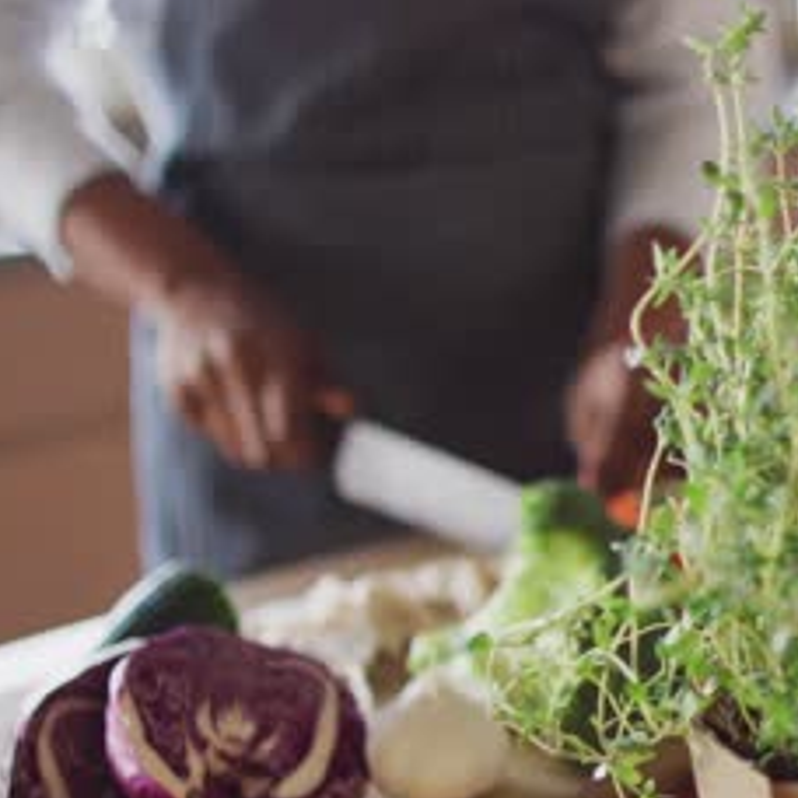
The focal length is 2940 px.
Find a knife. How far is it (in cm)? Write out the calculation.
Location: (425, 488)
Edges: (337, 449), (516, 526)
Size in the image = √((516 − 337)² + (526 − 449)²) = 195 px
True size ≈ 10.6 cm
Depth = focal length × true size / size in the image = 2940 × 10.6 / 195 = 159.8 cm
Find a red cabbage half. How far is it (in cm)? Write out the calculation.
Location: (236, 736)
Edges: (110, 694), (365, 782)
Size in the image = √((365 − 110)² + (782 − 694)²) = 270 px
True size ≈ 11.1 cm
Depth = focal length × true size / size in the image = 2940 × 11.1 / 270 = 120.9 cm
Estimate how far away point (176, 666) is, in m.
1.209
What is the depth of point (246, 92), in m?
1.800
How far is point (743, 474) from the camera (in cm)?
94.7
